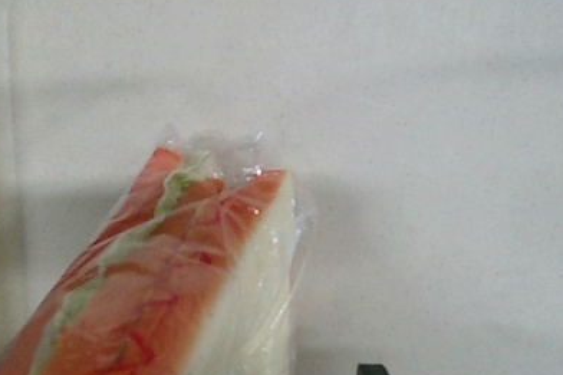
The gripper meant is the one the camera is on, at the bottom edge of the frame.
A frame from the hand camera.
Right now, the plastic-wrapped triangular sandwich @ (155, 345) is 0.051 m from the gripper tips.
